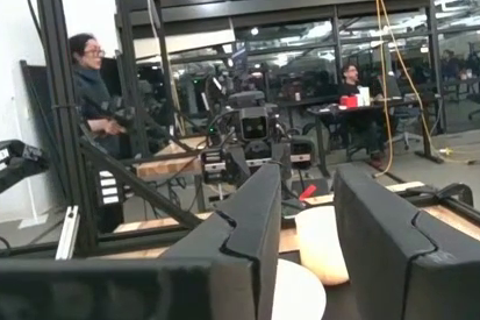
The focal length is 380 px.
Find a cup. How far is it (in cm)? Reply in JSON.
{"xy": [321, 255], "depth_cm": 51.4}
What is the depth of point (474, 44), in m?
4.896
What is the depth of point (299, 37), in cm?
466.8
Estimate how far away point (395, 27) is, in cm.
479.3
